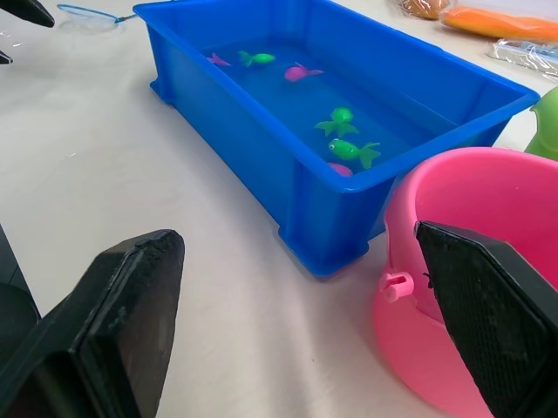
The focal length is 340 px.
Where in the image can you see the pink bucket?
[475, 196]

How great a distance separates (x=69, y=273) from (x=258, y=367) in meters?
0.13

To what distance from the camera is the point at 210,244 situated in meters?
0.23

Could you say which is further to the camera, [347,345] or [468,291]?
[347,345]

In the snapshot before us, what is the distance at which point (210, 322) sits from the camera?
0.642 feet

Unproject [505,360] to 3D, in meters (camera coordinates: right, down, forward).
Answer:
(0.042, 0.029, 0.063)

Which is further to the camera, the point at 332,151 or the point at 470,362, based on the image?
the point at 332,151

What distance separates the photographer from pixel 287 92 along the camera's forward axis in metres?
0.35

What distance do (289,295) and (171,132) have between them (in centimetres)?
19.3

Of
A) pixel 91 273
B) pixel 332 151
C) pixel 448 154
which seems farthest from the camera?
pixel 332 151

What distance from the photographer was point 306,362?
7.16 inches

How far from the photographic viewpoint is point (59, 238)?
0.753 feet

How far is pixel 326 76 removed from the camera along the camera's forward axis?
379mm

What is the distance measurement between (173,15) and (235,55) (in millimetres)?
81

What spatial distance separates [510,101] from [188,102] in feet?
0.85

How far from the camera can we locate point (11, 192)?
0.25 m

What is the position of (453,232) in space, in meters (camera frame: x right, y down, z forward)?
(0.043, 0.006, 0.083)

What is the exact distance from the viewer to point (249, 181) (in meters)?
0.26
